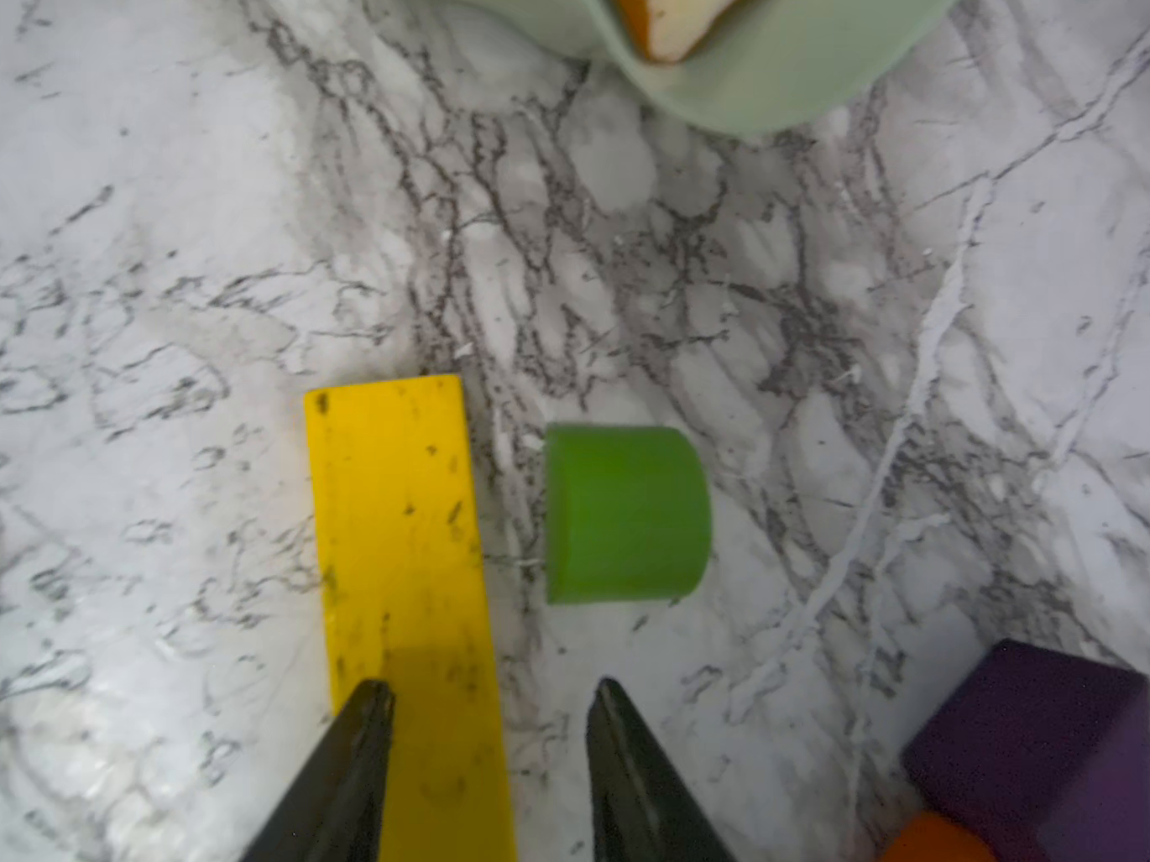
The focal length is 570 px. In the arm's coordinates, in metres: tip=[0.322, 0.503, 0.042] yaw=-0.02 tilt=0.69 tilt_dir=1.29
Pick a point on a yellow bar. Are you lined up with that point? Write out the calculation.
Yellow bar: at (404, 575)
Where the gripper would land if lowered straight down: (487, 708)
Gap right in the picture ≈ -0.015 m
Gap up in the picture ≈ 0.023 m
Picture right, in the arm's axes = (cos(yaw), sin(yaw)) = (cos(-0.02), sin(-0.02)) = (1.000, -0.020)
Picture up, in the arm's axes = (-sin(yaw), cos(yaw)) = (0.020, 1.000)
Move = gap right × picture right + gap up × picture up = -0.015 × (1.000, -0.020) + 0.023 × (0.020, 1.000) = (-0.015, 0.023) m
Target = tip + move = (0.322, 0.503) + (-0.015, 0.023) = (0.307, 0.526) m
Distance to move = √((-0.015)² + 0.023²) = 0.027 m
Lined up (within 0.02 m)? 0.027 ≥ 0.02, so no
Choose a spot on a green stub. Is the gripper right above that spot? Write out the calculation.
Green stub: at (626, 512)
Where the gripper would land if lowered straight down: (487, 708)
Gap right in the picture ≈ 0.026 m
Gap up in the picture ≈ 0.034 m
Picture right, in the arm's axes = (cos(yaw), sin(yaw)) = (cos(-0.02), sin(-0.02)) = (1.000, -0.020)
Picture up, in the arm's axes = (-sin(yaw), cos(yaw)) = (0.020, 1.000)
Move = gap right × picture right + gap up × picture up = 0.026 × (1.000, -0.020) + 0.034 × (0.020, 1.000) = (0.027, 0.033) m
Target = tip + move = (0.322, 0.503) + (0.027, 0.033) = (0.349, 0.536) m
Distance to move = √(0.027² + 0.033²) = 0.043 m
Lined up (within 0.02 m)? 0.043 ≥ 0.02, so no
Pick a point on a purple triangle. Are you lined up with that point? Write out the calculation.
Purple triangle: at (1042, 739)
Where the gripper would land if lowered straight down: (487, 708)
Gap right in the picture ≈ 0.116 m
Gap up in the picture ≈ -0.009 m
Picture right, in the arm's axes = (cos(yaw), sin(yaw)) = (cos(-0.02), sin(-0.02)) = (1.000, -0.020)
Picture up, in the arm's axes = (-sin(yaw), cos(yaw)) = (0.020, 1.000)
Move = gap right × picture right + gap up × picture up = 0.116 × (1.000, -0.020) + (-0.009) × (0.020, 1.000) = (0.116, -0.011) m
Target = tip + move = (0.322, 0.503) + (0.116, -0.011) = (0.438, 0.492) m
Distance to move = √(0.116² + (-0.011)²) = 0.117 m
Lined up (within 0.02 m)? 0.117 ≥ 0.02, so no
